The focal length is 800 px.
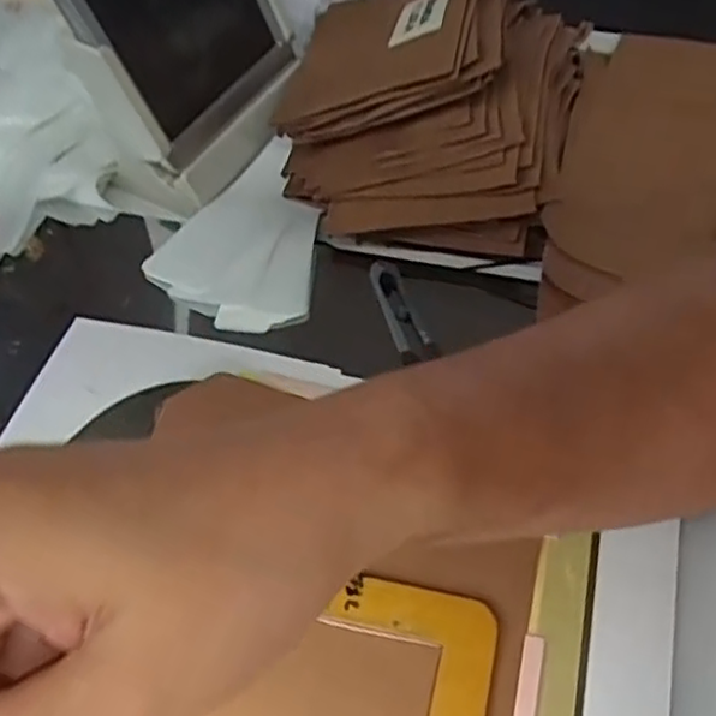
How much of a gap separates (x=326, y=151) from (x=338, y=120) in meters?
0.02

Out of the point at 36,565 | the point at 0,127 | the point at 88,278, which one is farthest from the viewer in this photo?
the point at 0,127

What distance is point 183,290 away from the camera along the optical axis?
0.53 meters

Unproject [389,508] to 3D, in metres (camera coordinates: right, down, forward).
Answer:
(0.008, 0.037, 0.193)

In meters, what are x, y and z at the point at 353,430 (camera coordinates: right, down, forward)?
(-0.001, 0.018, 0.203)

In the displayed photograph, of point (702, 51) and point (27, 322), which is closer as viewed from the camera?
point (27, 322)

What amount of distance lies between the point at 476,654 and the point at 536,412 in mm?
198

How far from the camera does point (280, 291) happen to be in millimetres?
519

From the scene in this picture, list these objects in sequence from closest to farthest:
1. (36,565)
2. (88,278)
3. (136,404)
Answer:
(36,565) → (136,404) → (88,278)

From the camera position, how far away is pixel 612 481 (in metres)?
0.25

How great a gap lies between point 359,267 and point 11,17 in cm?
41.4

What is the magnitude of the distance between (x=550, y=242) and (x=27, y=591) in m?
0.42

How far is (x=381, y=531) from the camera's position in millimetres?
191

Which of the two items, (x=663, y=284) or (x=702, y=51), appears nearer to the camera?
(x=663, y=284)

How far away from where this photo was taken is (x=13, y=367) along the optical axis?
0.51 metres

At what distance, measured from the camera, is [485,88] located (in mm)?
506

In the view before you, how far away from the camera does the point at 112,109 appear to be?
52.1 centimetres

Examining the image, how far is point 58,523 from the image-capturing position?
0.17 metres

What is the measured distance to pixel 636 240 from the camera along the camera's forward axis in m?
0.55

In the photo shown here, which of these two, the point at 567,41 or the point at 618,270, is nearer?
the point at 618,270

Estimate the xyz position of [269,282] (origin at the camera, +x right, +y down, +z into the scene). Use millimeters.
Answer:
(-57, -49, 523)

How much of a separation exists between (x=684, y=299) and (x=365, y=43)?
0.36m

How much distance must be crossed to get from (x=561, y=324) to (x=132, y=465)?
156mm
